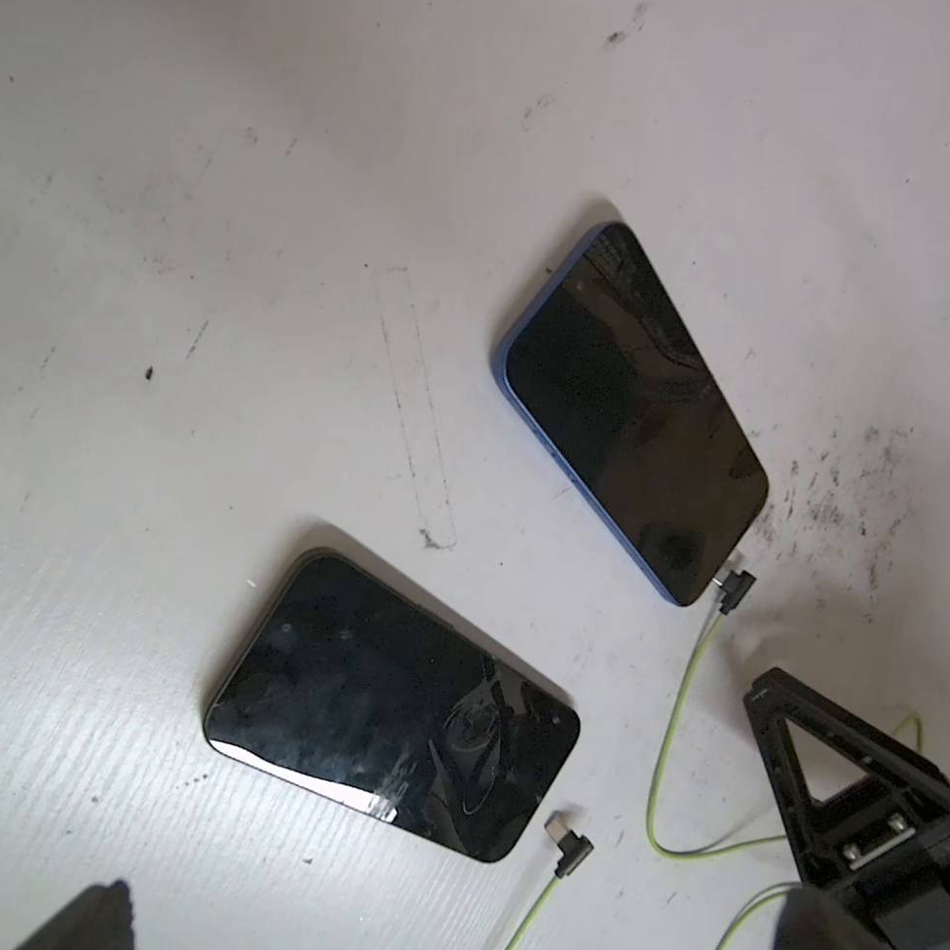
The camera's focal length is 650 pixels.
From the lens, the phone at pixel (x=602, y=370) is about 9.5 inches away.
The real width of the phone at pixel (x=602, y=370) is roughly 2.9 inches.
